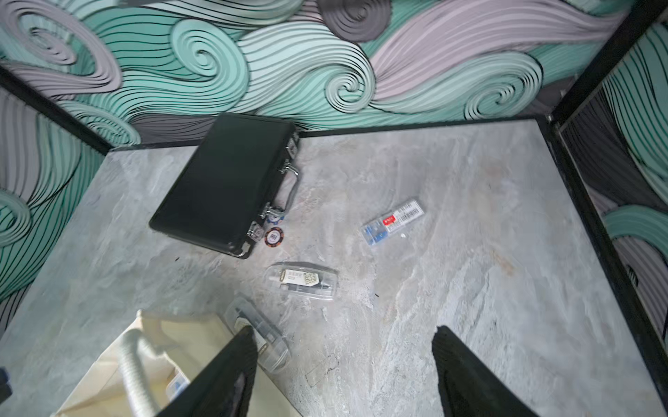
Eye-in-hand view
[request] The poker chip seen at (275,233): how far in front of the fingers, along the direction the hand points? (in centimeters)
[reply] 34.9
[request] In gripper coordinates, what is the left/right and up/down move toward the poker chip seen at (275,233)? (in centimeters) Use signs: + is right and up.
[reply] (-13.4, -17.7)
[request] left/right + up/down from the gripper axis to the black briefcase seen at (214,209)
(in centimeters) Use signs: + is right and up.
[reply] (-24.4, -12.0)
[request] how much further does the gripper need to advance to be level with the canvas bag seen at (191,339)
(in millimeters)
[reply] 147
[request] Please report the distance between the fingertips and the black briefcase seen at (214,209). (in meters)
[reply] 0.436
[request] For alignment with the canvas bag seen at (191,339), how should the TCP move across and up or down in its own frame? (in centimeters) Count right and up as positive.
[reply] (-20.3, -20.8)
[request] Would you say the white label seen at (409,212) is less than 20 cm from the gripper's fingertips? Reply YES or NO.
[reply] NO
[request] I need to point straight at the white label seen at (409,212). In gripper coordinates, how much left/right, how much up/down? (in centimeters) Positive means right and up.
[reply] (13.7, -12.8)
